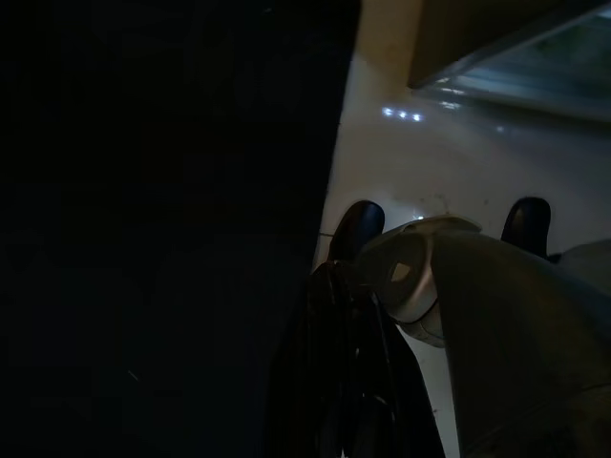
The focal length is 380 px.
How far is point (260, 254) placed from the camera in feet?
1.886

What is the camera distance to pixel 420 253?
0.887ft

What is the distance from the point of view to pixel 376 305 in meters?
0.086

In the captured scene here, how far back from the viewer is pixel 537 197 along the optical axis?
60.4cm

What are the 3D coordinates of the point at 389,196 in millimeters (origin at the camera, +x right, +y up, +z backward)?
(132, 54, -592)

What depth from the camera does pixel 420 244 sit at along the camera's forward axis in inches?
10.85

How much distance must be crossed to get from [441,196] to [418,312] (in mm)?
347

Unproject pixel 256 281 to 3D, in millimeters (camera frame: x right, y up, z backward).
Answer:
(-74, -77, -580)

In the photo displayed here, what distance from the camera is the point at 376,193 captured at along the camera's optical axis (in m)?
0.589

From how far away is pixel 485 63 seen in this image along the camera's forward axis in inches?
14.46

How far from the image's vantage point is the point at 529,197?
0.604 meters

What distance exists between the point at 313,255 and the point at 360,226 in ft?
0.278

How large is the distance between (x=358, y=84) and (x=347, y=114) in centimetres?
4.6

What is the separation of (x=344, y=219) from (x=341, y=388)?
52.1 cm

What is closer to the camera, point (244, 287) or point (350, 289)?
point (350, 289)

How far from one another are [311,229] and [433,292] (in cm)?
32.4

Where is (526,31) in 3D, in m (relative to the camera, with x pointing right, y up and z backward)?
(0.165, 0.148, -0.279)

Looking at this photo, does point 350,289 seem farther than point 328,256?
No

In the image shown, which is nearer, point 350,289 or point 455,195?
point 350,289

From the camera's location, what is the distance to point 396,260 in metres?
0.295

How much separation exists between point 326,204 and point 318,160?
0.068 metres
